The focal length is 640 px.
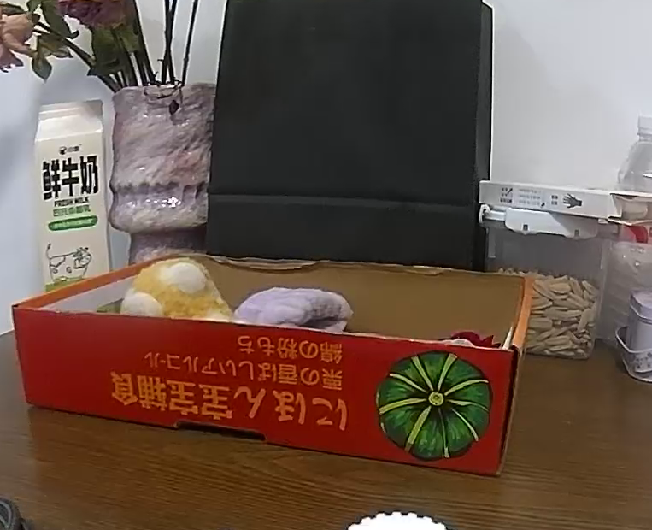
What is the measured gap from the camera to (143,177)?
59.9cm

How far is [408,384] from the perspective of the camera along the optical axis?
12.13 inches

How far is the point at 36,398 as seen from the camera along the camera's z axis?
39.8 cm

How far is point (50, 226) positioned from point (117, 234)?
8.4 centimetres

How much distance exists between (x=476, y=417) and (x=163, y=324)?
0.177 m

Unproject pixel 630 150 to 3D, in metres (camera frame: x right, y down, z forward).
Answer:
(0.287, -0.123, 0.562)

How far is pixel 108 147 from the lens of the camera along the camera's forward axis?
635mm

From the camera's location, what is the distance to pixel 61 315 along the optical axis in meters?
0.373

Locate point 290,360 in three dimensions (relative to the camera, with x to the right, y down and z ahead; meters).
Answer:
(-0.018, 0.049, 0.327)

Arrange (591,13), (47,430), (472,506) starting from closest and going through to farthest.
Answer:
(472,506) < (47,430) < (591,13)

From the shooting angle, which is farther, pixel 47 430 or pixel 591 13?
pixel 591 13

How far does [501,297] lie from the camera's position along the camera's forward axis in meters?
0.504

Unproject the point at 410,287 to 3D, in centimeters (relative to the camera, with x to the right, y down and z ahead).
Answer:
(7.0, 1.9, 52.8)

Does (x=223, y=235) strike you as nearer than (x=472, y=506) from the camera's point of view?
No

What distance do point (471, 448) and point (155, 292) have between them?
7.77 inches

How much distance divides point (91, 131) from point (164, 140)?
0.082 meters

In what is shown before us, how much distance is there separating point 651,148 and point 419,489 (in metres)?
0.417

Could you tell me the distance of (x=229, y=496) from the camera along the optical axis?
11.36 inches

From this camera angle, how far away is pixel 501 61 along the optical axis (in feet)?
1.957

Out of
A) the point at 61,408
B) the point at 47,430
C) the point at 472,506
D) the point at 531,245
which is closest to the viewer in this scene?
the point at 472,506

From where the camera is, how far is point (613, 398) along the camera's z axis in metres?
0.416

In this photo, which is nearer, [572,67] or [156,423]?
[156,423]

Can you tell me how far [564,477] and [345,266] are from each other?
0.286 meters
